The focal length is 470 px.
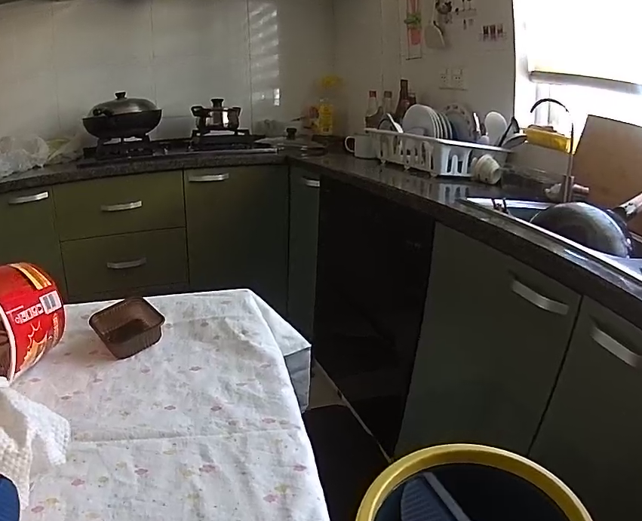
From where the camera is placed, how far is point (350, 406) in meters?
1.482

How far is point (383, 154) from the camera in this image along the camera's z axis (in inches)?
62.75

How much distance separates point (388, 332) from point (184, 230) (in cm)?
86.0

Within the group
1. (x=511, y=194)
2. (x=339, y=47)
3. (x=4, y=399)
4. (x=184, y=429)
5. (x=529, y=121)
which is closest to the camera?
(x=4, y=399)

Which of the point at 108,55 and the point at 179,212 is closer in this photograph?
the point at 179,212

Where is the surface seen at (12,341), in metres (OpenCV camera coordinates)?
(-0.262, 0.062, 0.331)

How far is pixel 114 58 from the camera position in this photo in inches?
71.45

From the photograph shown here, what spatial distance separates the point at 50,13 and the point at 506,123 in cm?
187.4

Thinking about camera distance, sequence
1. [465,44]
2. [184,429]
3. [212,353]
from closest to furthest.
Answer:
1. [184,429]
2. [212,353]
3. [465,44]

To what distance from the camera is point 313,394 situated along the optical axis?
158.3cm

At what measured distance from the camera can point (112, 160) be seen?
1540mm

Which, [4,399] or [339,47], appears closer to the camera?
[4,399]

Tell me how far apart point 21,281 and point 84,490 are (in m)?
0.220

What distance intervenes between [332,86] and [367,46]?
0.310m

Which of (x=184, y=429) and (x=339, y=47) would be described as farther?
(x=339, y=47)

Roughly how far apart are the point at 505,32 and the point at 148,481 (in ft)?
5.261

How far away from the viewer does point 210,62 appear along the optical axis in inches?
78.72

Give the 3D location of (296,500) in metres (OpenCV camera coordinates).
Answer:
(-0.012, 0.164, 0.292)

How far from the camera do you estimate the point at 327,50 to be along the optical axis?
2208 mm

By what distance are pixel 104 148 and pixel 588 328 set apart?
1.725 metres

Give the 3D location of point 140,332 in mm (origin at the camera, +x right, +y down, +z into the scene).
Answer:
(-189, 73, 460)

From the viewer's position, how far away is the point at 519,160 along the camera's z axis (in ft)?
4.504

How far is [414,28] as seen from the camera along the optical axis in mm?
1747
